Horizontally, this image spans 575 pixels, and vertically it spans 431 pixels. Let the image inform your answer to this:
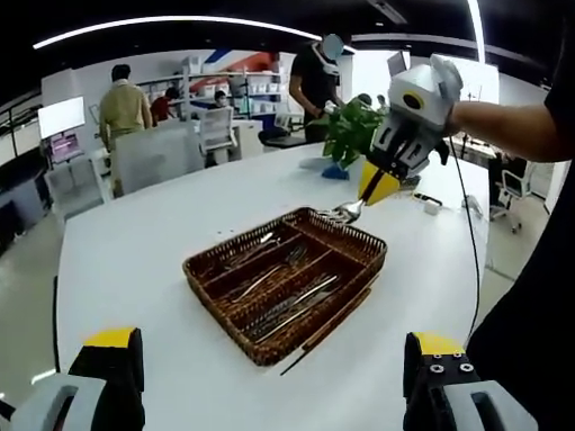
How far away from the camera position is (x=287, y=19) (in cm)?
343.7

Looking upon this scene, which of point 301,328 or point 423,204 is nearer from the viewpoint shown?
point 301,328

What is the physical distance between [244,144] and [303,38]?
150.21 inches

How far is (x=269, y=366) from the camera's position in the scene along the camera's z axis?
0.947 ft

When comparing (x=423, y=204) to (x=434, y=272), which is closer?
(x=434, y=272)

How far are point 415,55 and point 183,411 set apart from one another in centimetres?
600.0

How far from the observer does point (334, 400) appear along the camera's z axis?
0.787ft

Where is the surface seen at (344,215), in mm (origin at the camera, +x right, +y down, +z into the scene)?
(65, 0, 264)

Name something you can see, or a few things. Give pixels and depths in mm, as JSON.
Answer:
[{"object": "fork", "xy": [344, 214], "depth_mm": 264}, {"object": "white table", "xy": [151, 253], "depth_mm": 509}]

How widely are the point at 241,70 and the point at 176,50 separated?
1.605m

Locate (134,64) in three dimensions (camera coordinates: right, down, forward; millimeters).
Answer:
(-2957, -2995, 3235)

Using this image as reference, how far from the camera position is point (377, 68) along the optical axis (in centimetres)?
442.9

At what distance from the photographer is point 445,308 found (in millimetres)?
360

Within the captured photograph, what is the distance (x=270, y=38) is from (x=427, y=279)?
5739 mm

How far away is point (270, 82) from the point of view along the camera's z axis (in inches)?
199.19

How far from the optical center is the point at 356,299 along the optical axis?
0.401 meters

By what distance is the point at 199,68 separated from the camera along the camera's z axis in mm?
3940

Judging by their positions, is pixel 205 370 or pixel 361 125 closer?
pixel 205 370
